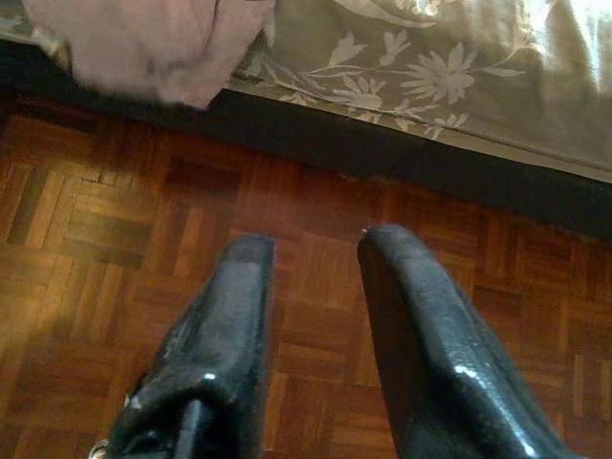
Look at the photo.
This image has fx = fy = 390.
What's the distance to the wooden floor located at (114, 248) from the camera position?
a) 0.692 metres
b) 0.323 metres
a
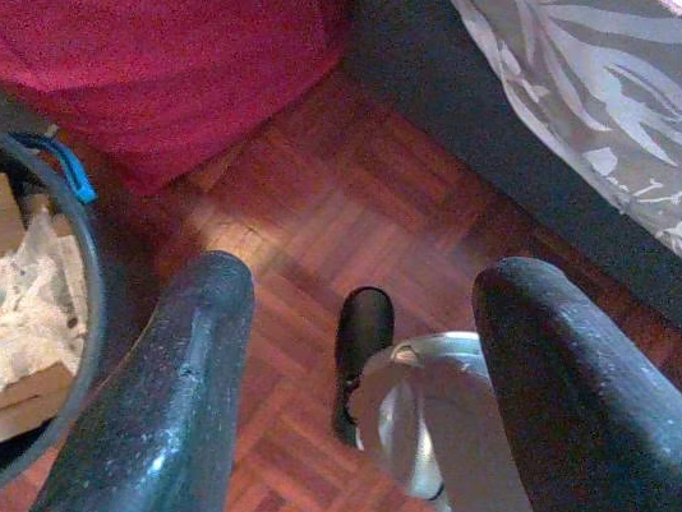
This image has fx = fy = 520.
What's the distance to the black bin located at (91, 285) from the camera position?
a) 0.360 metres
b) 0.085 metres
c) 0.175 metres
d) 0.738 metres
a
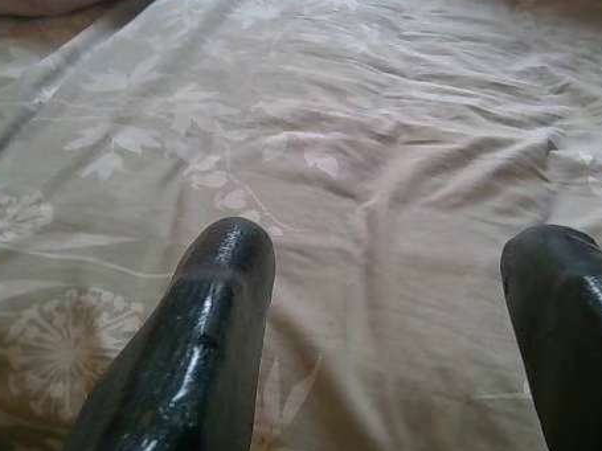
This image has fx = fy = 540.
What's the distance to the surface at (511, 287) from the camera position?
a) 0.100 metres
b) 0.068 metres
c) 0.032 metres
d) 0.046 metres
a
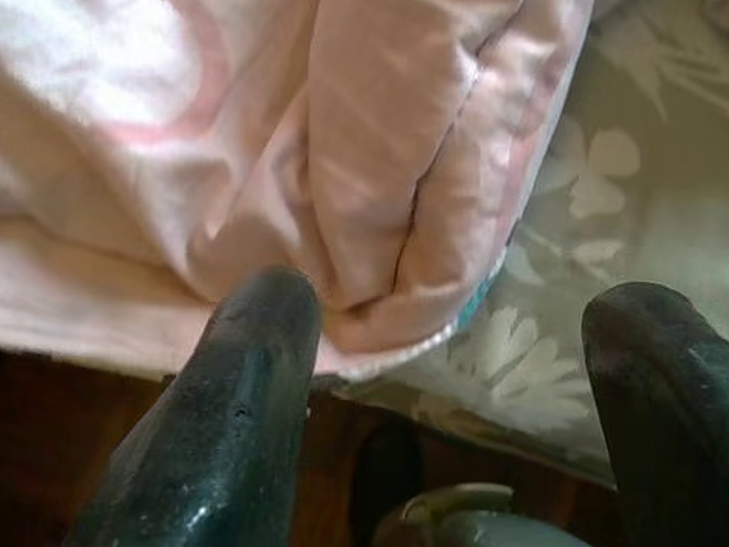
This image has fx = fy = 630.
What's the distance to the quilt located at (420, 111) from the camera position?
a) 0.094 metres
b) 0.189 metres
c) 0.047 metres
b
